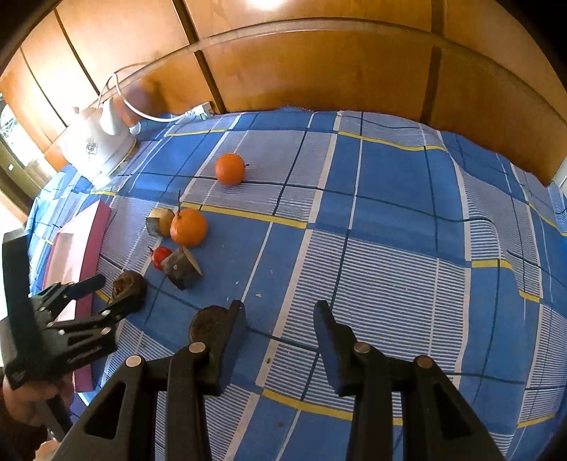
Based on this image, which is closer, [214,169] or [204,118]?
[214,169]

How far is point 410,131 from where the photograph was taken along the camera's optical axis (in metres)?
0.24

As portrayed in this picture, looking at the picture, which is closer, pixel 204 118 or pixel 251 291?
pixel 251 291

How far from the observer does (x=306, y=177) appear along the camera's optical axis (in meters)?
0.23

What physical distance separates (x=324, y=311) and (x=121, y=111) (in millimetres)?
660

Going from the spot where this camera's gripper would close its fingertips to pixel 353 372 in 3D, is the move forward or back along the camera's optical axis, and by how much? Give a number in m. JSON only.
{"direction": "back", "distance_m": 0.064}

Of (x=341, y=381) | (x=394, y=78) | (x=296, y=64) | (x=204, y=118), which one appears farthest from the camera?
(x=204, y=118)

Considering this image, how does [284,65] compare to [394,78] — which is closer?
[394,78]

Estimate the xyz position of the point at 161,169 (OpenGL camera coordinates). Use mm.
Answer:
(-189, 126, -299)

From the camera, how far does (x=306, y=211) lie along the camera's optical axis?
8.45 inches

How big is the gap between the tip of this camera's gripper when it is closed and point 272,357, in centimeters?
5.9

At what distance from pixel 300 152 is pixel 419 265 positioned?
0.625ft

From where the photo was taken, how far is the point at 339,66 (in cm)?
23.3

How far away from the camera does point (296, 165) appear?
0.25 metres

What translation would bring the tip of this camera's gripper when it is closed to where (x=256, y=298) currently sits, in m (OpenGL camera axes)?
(-0.021, -0.008, -0.056)

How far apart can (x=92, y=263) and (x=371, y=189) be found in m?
0.37

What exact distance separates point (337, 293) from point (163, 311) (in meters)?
0.17

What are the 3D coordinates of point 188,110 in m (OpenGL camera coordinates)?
(-0.198, 0.301, -0.378)

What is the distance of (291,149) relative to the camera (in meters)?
0.26

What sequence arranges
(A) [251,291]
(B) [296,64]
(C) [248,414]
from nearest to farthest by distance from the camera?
(C) [248,414] → (A) [251,291] → (B) [296,64]

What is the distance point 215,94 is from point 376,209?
1.214 ft

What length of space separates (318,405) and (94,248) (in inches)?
13.37

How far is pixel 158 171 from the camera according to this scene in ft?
0.98

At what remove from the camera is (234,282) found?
0.20 m

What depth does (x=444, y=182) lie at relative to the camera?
0.19m

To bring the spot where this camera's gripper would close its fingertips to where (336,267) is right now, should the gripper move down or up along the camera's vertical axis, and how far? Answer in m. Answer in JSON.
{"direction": "up", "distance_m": 0.020}

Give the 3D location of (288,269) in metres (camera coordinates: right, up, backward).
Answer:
(0.009, -0.019, -0.192)
